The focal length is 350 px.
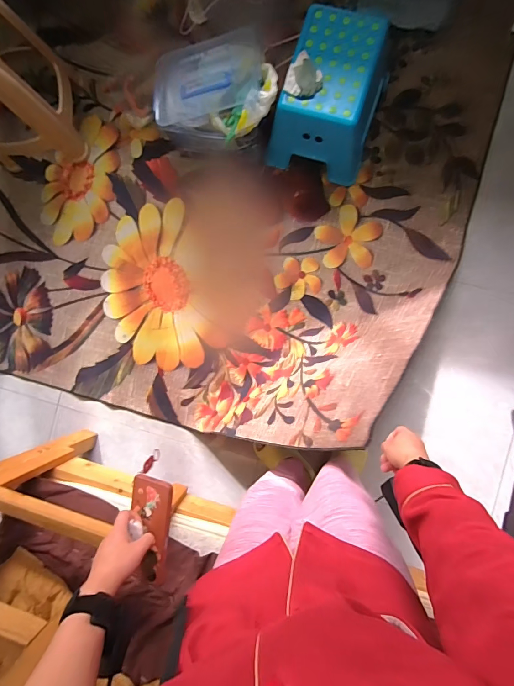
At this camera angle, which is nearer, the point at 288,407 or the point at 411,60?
the point at 288,407

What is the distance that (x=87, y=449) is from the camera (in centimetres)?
127.5

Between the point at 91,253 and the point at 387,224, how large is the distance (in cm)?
107.0

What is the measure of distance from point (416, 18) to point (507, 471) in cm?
152.9

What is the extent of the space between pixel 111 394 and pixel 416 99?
1.492m

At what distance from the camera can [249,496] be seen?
2.567 feet

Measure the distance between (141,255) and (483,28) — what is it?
4.598 feet

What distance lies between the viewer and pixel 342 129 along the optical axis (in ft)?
3.338

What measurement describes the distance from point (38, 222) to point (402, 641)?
1551 mm

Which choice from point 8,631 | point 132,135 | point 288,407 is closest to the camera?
point 8,631

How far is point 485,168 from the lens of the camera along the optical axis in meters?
1.165

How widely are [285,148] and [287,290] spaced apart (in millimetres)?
456

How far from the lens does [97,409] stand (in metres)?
1.291

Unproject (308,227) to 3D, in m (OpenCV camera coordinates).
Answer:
(0.182, -0.407, 1.220)

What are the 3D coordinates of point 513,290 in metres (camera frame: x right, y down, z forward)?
(0.845, -0.172, 1.143)

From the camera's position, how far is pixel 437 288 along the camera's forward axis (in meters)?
1.041

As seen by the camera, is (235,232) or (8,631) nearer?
(8,631)

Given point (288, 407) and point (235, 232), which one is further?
point (235, 232)

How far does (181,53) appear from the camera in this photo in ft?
3.512

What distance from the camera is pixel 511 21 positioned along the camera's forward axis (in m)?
1.152

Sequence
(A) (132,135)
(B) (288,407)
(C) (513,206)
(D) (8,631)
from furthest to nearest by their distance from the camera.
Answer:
(A) (132,135), (C) (513,206), (B) (288,407), (D) (8,631)

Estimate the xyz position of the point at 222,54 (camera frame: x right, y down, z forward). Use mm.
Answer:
(-100, -850, 1022)

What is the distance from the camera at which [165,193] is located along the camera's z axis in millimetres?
1274
